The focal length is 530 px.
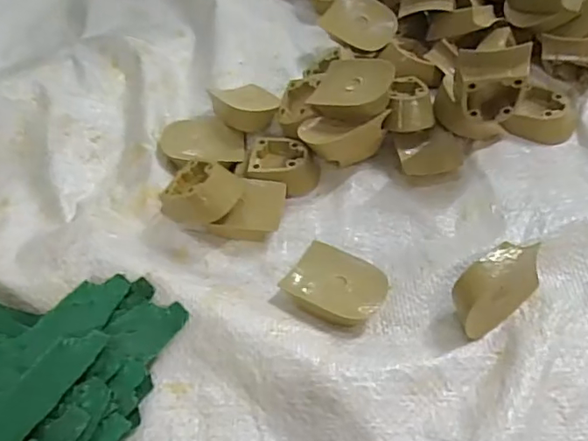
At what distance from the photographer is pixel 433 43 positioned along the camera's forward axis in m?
0.415

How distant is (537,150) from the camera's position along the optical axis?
0.375m

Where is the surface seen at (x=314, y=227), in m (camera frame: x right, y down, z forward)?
(0.013, 0.005, 0.346)

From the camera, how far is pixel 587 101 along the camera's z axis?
38.9 centimetres

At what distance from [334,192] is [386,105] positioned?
0.066 meters

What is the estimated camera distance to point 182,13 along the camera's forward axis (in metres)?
0.502

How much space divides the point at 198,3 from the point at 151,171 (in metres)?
0.203

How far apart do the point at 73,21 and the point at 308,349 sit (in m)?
0.402

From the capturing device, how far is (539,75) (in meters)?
0.412

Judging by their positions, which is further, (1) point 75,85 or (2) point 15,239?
(1) point 75,85

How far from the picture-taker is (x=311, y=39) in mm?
452

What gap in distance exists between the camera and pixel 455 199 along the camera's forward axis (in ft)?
1.143

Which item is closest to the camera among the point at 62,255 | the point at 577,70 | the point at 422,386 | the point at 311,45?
the point at 422,386

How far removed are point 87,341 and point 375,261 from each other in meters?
0.171

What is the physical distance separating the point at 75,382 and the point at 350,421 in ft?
0.456

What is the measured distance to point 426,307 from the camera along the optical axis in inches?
12.02

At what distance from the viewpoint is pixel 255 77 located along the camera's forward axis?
429 mm

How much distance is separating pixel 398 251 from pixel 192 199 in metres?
0.130

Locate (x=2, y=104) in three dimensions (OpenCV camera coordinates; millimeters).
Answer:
(-220, -87, 403)

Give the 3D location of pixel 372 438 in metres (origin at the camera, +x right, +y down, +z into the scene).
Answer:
(0.038, 0.107, 0.261)

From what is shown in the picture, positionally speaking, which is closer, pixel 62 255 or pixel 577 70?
pixel 62 255

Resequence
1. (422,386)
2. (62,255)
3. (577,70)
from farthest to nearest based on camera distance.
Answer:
(577,70)
(62,255)
(422,386)

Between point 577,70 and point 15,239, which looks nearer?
point 15,239
